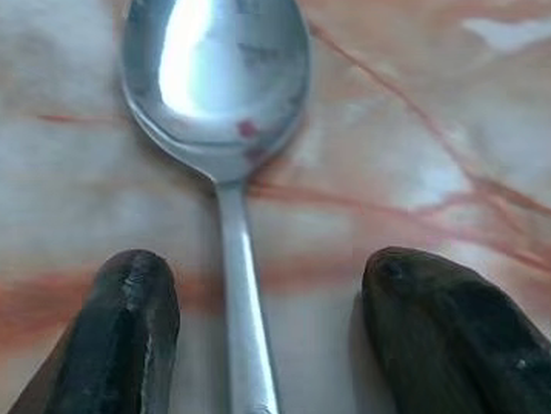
Q: Check if the point at (25, 230) is closer to camera than the point at (519, 91).
A: Yes
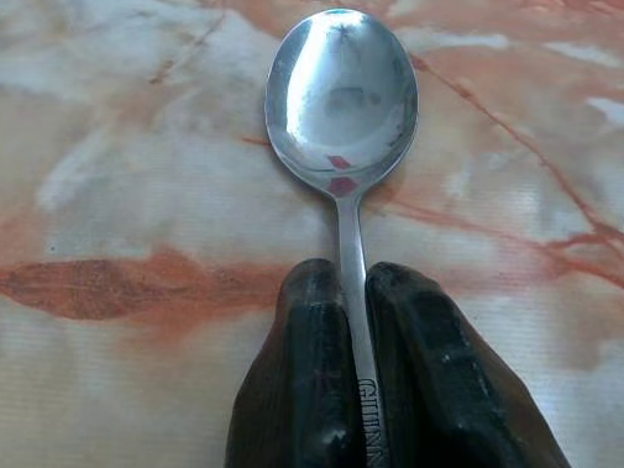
Q: Check if the polished steel spoon at (341, 96) is closer to camera than the point at (388, 310).
A: No
